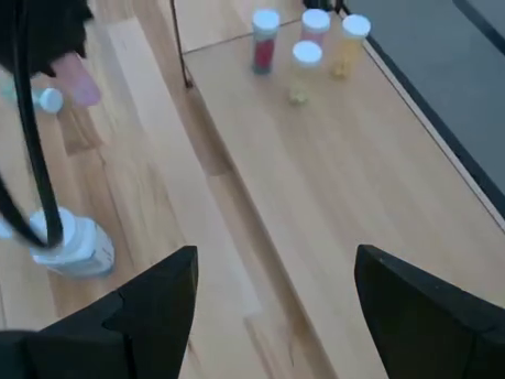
### Which side of the image has the white bottle at 80,259 in it, right or left?
A: right
B: left
B: left

### Suppose a robot drags the white bottle at 80,259 a little to the right. Relative to the image, is that toward the centre or away from the centre?
A: away from the centre
B: toward the centre
B: toward the centre

